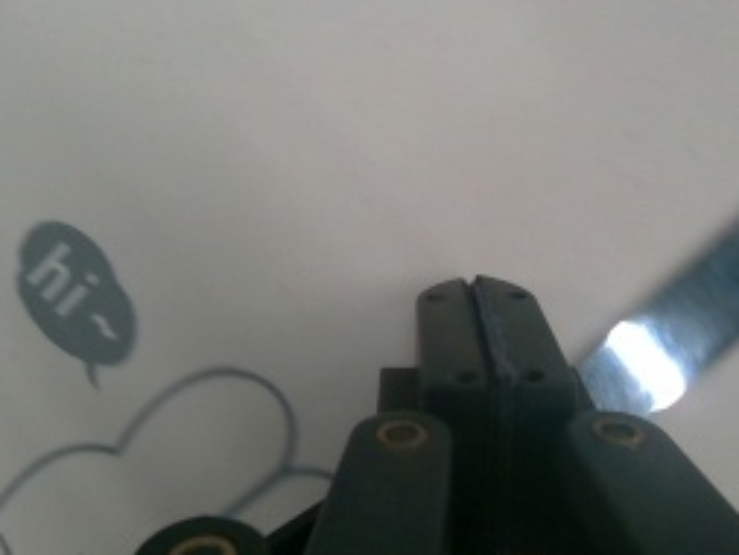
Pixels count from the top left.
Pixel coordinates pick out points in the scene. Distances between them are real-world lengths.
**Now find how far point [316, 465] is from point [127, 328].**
4.4 centimeters

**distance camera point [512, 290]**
11.1 centimeters

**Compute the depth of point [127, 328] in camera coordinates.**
12.2 centimeters

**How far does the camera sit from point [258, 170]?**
12.3 centimeters

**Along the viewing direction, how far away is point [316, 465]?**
11.3 centimeters

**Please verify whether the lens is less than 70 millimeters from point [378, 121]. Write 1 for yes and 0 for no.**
0

